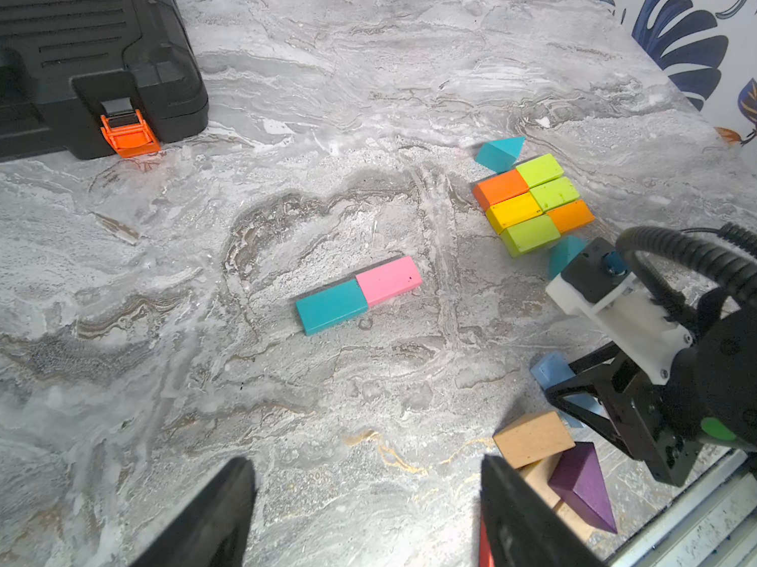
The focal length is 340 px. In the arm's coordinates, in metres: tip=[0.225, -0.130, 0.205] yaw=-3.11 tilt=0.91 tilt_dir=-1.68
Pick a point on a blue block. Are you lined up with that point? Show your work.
Blue block: pixel (548, 369)
Going straight down, the gripper lands at: (326, 458)
Error right in the image ≈ 0.210 m
Error up in the image ≈ 0.071 m
Image right, in the arm's axes = (cos(yaw), sin(yaw)) = (cos(-3.11), sin(-3.11)) = (-1.000, -0.032)
Image up, in the arm's axes = (-sin(yaw), cos(yaw)) = (0.032, -1.000)
Move = error right * image right + error up * image up = 0.210 * (-1.000, -0.032) + 0.071 * (0.032, -1.000) = (-0.208, -0.078) m
Target = tip + move = (0.225, -0.130) + (-0.208, -0.078) = (0.017, -0.208) m
Distance to move = sqrt((-0.208)^2 + (-0.078)^2) = 0.222 m
Lined up (within 0.02 m)? 0.222 >= 0.02, so no
